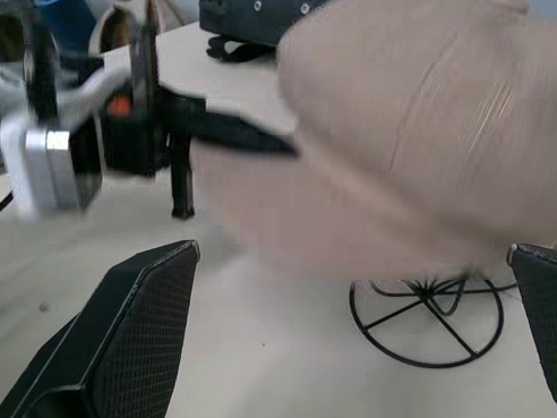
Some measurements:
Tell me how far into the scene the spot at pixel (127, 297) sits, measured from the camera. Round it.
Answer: Close to 7 cm.
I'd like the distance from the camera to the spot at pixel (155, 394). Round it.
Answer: I'd say 8 cm.
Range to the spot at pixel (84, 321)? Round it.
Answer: The depth is 7 cm.
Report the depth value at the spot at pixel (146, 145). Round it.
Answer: Looks like 26 cm.
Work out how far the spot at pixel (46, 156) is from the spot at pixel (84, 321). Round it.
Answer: It's about 17 cm.
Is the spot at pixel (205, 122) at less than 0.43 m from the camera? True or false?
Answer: true
